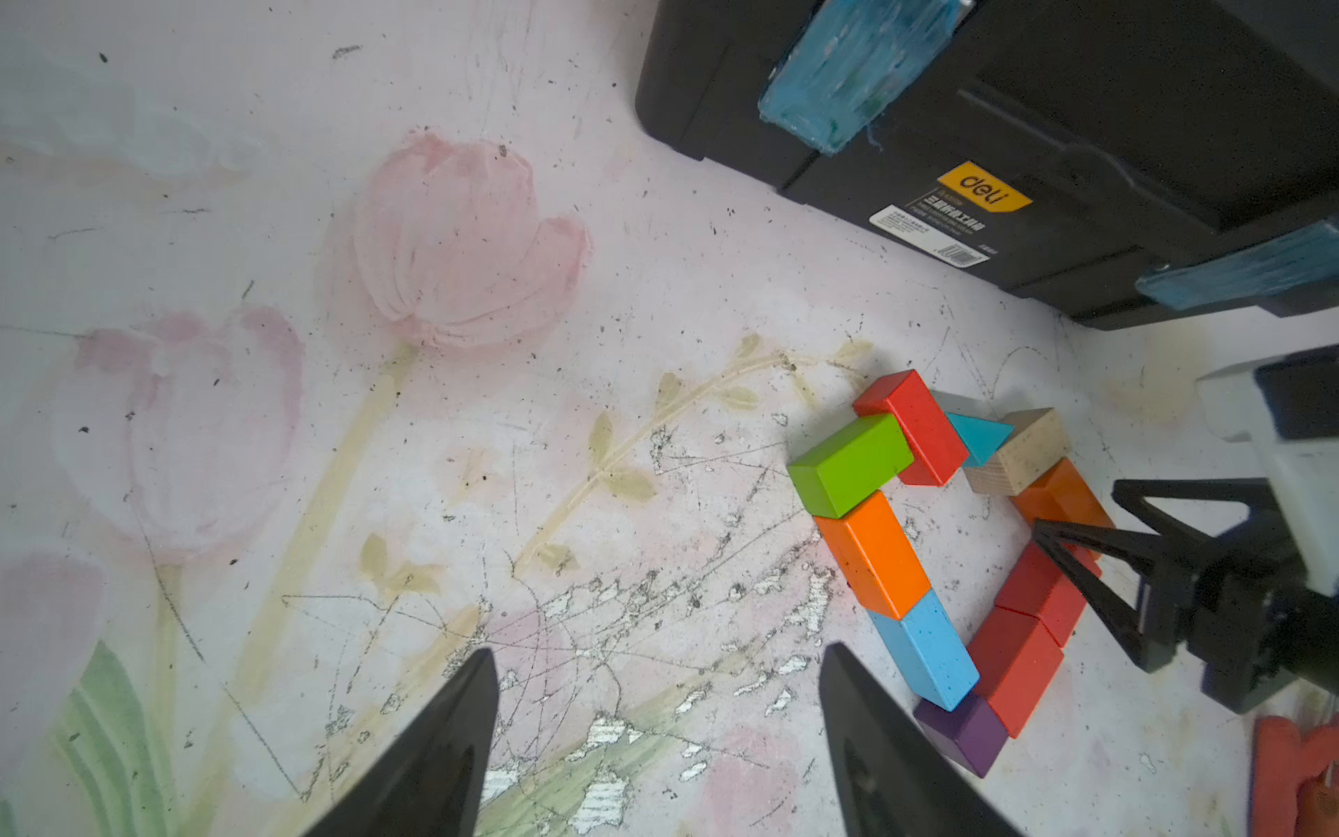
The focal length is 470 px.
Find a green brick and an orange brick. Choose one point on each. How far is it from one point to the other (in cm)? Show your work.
Green brick: pixel (862, 455), depth ≈ 25.7 cm
Orange brick: pixel (867, 538), depth ≈ 25.1 cm
Gap across the image ≈ 4.1 cm
Depth gap = 25.7 - 25.1 = 0.6 cm
Distance = sqrt(gap across the image^2 + depth gap^2) = sqrt(4.1^2 + 0.6^2) = 4.1 cm
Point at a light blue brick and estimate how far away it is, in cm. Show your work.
Location: (923, 640)
Edge pixels: (907, 613), (956, 705)
Apparent size = sqrt((956 - 907)^2 + (705 - 613)^2) = 104 px
Real size ≈ 5.5 cm
Depth = focal length * real size / apparent size = 470 * 5.5 / 104 = 24.9 cm
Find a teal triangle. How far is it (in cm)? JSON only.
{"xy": [983, 434], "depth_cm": 28.3}
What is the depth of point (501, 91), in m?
0.251
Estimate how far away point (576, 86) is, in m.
0.263
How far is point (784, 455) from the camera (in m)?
0.276
